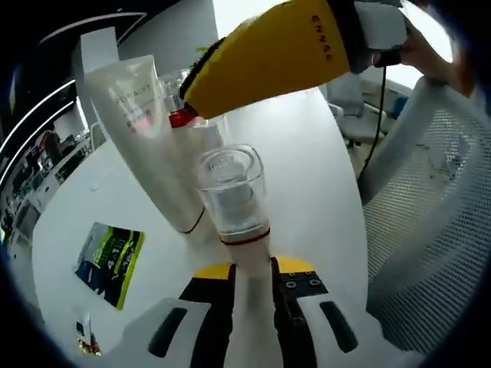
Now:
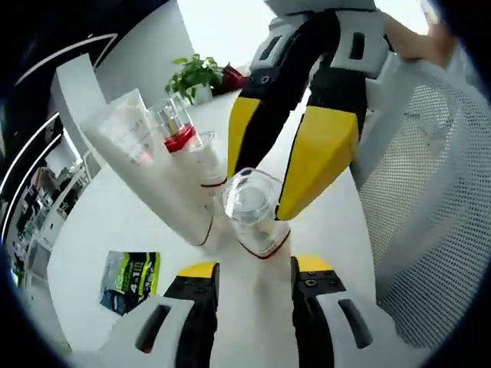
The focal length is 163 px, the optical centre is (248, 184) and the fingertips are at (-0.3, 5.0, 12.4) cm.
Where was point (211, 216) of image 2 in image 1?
[204, 205]
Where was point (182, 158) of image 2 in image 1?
[184, 134]
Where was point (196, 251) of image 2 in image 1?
[180, 238]
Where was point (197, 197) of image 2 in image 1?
[192, 181]
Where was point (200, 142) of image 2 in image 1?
[207, 121]
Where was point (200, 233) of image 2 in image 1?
[188, 220]
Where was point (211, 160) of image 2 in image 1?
[215, 142]
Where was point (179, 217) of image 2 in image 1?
[168, 198]
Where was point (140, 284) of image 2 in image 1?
[118, 262]
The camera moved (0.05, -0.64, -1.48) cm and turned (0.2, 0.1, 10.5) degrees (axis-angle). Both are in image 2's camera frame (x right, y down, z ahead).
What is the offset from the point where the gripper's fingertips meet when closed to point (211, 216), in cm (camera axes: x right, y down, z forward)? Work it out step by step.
Match in image 1: (204, 205)
Lens distortion: small
With the camera's turn undone = (204, 205) rotated by (-0.2, -0.1, -10.5) degrees = (208, 213)
Parallax in x = 208 - 211 = -3 px, too small to triangulate
Depth by eye ≈ 17.7 cm
Right of the camera ≈ -4.2 cm
Down from the camera ≈ 3.6 cm
Offset = (right, down, depth) - fingertips = (-4.2, 3.6, 17.7) - (-0.3, 5.0, 12.4) = (-3.9, -1.4, 5.3) cm
Between the fingers? no
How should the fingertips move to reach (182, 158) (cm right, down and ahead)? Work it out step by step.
Match in image 1: (184, 134)
Lens distortion: small
With the camera's turn undone = (184, 134) rotated by (-0.2, -0.1, -10.5) degrees = (176, 147)
Parallax in y = 147 - 158 = -11 px
Pixels from centre = 147 - 184 = -37 px
Depth = (focal length × move down - pixels from centre × move ahead) / parallax = (163 × (-0.64) - (-37) × (-1.48)) / (-11) = (-104.32 - 54.76) / (-11) = -159.08 / (-11) = 14.5 cm
Right of the camera ≈ -6.4 cm
Down from the camera ≈ -2.5 cm
Offset = (right, down, depth) - fingertips = (-6.4, -2.5, 14.5) - (-0.3, 5.0, 12.4) = (-6.1, -7.5, 2.1) cm
Between the fingers? no
